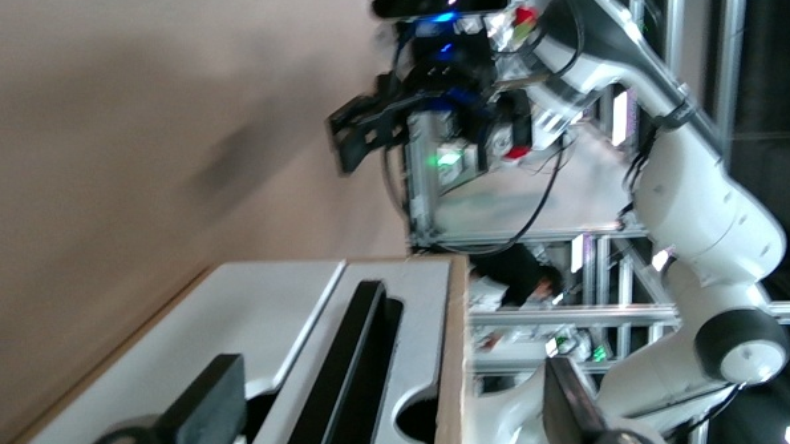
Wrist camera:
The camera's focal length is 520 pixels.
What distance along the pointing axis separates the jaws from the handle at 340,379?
4.8 cm.

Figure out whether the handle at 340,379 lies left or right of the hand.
Left.

